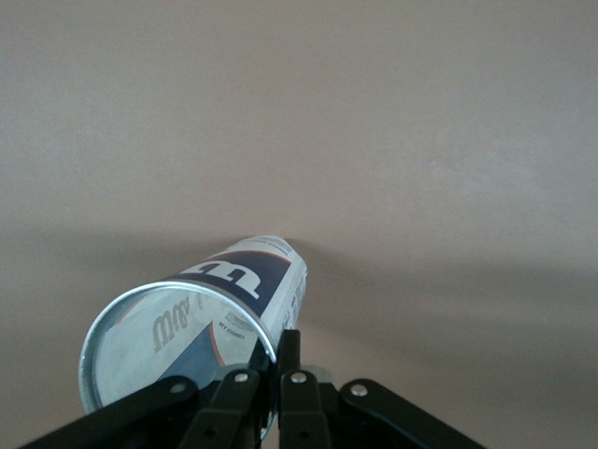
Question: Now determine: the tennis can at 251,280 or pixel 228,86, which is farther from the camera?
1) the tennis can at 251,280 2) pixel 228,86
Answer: 2)

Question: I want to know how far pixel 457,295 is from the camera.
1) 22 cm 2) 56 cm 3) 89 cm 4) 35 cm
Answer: 4)

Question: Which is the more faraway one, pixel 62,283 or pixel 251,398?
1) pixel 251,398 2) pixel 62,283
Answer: 2)

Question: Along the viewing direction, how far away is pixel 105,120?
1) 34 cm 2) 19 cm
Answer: 1)

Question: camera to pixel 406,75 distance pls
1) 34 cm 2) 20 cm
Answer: 1)

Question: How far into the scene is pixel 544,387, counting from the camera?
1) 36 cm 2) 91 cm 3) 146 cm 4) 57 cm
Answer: 1)

